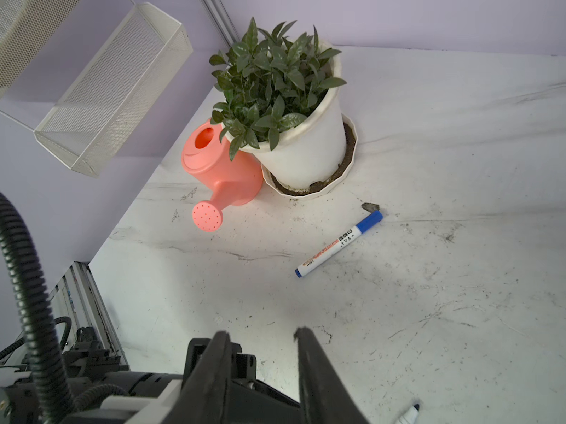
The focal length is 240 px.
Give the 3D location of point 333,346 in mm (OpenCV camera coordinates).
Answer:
(60, 154, 302)

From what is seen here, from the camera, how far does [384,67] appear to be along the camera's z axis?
0.426m

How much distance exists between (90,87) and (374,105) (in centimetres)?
54.9

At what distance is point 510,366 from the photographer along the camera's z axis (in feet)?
0.806

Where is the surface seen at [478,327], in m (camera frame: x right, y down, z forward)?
(0.195, 0.109, 0.263)

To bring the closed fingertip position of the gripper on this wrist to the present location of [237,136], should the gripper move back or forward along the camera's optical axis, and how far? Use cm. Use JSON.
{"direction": "forward", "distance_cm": 15.1}

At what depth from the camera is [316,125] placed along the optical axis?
27.3 cm

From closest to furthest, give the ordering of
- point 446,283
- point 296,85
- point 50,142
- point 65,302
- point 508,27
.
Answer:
point 296,85
point 446,283
point 508,27
point 50,142
point 65,302

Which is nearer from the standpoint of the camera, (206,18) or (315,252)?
(315,252)

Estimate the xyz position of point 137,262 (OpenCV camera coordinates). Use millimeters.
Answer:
(-324, 104, 497)

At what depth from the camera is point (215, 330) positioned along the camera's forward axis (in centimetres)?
36.8

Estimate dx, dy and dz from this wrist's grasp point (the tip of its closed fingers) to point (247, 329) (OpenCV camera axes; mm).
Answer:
(-46, 113, 255)

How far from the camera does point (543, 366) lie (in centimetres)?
23.9

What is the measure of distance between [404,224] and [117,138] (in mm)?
510

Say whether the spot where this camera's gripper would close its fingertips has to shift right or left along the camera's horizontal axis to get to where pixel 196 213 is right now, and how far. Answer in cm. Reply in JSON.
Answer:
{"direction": "left", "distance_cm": 10.7}

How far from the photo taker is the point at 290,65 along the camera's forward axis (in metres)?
0.236

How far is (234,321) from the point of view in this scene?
362 mm

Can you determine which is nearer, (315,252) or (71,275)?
(315,252)

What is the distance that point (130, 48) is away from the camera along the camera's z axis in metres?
0.461

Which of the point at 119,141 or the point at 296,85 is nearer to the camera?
the point at 296,85

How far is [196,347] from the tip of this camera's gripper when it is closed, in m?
0.104

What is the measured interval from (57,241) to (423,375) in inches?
29.81

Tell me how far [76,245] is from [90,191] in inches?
5.71

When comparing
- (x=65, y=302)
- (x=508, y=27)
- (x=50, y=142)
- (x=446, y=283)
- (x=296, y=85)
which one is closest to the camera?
(x=296, y=85)

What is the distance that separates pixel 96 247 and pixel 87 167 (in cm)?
30.7

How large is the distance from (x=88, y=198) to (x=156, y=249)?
0.249 metres

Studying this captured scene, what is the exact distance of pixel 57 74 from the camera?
1.361 ft
